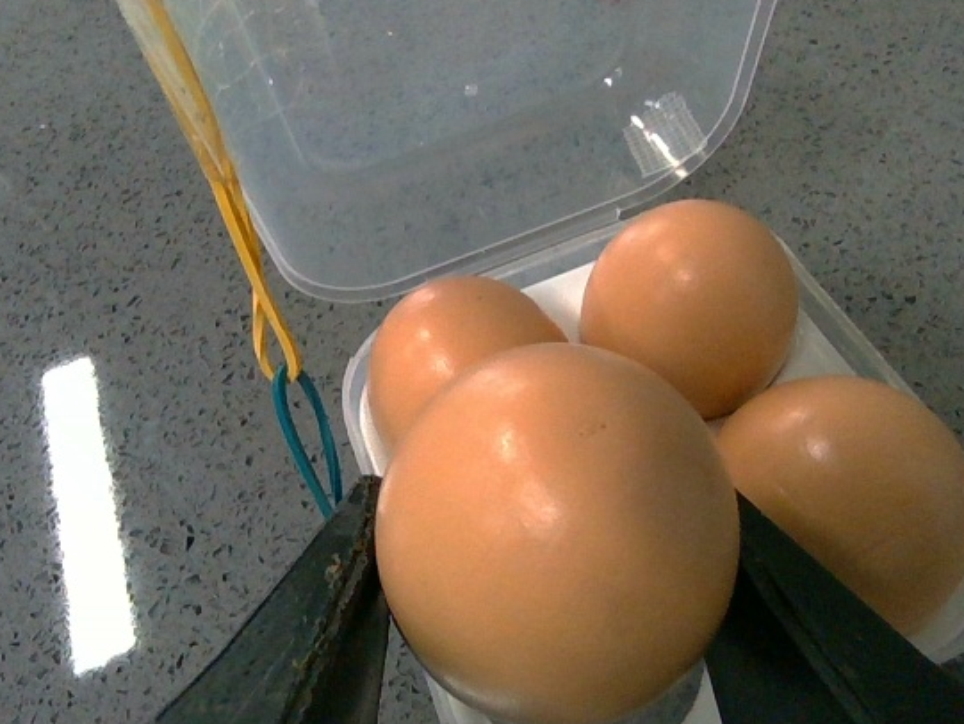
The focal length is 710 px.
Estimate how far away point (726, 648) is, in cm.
8.2
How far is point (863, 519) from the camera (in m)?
0.097
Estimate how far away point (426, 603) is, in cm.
7.3
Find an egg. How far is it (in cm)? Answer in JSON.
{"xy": [560, 526], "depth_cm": 6.8}
